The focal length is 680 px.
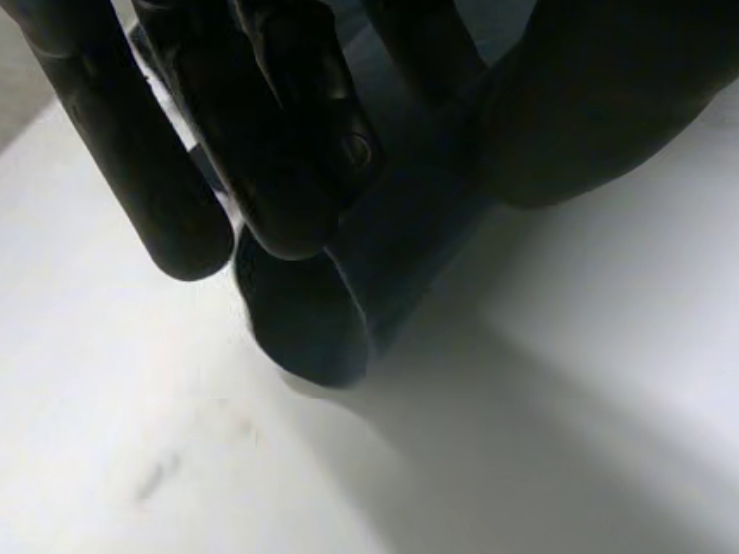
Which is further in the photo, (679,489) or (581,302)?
(581,302)

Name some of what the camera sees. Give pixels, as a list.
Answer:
- cloth (351, 277)

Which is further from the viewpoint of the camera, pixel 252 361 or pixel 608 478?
pixel 252 361

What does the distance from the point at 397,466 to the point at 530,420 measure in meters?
0.050

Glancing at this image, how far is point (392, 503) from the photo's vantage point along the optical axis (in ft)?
0.768

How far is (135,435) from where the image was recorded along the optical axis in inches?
12.85

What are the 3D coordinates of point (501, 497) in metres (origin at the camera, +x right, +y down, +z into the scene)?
(0.042, 0.070, 0.216)

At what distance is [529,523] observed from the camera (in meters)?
0.207

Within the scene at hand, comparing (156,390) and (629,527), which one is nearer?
(629,527)

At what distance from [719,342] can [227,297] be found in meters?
0.233

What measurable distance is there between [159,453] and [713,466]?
228mm

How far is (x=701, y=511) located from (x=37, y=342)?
394mm

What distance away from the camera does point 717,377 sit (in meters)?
0.206

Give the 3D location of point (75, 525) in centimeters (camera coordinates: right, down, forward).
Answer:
(-13.5, 11.4, 31.1)

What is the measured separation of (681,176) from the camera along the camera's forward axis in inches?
10.02

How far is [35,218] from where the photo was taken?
566mm

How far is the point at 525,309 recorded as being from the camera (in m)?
0.253

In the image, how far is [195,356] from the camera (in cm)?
33.9
